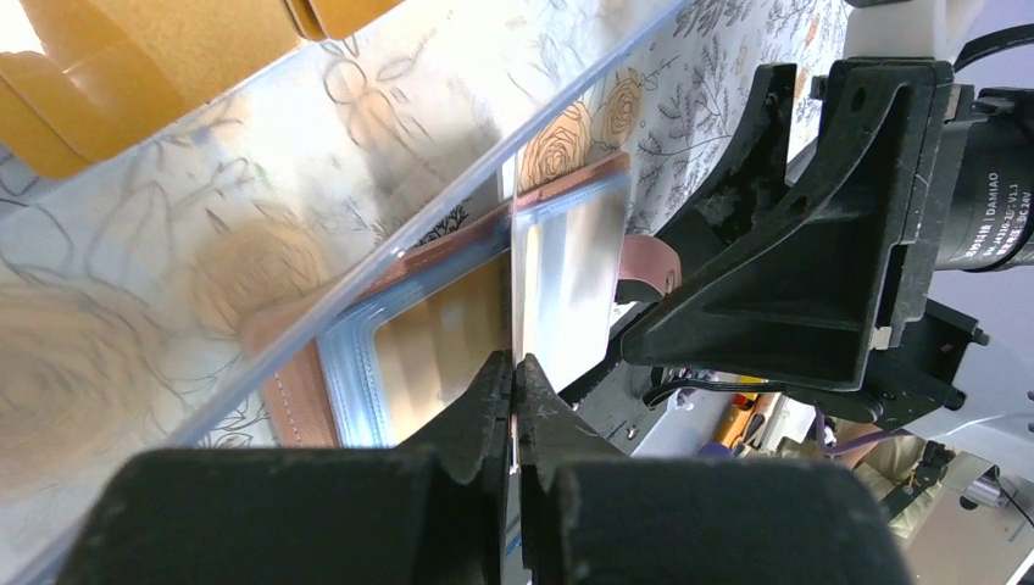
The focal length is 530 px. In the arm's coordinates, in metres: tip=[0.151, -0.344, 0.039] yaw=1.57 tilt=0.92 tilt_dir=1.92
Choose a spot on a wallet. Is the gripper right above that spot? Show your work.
Wallet: pixel (389, 365)
Where the gripper would land: (445, 327)
Error right in the picture ≈ -0.022 m
Error up in the picture ≈ -0.001 m
Picture right, in the arm's axes = (cos(yaw), sin(yaw)) = (cos(1.57), sin(1.57)) = (0.001, 1.000)
Picture up, in the arm's axes = (-sin(yaw), cos(yaw)) = (-1.000, 0.001)
Move = error right × picture right + error up × picture up = -0.022 × (0.001, 1.000) + (-0.001) × (-1.000, 0.001) = (0.001, -0.022) m
Goal = tip + move = (0.151, -0.344) + (0.001, -0.022) = (0.152, -0.366) m
Distance to move = √(0.001² + (-0.022)²) = 0.022 m
Lined up (within 0.02 m)? 0.022 ≥ 0.02, so no
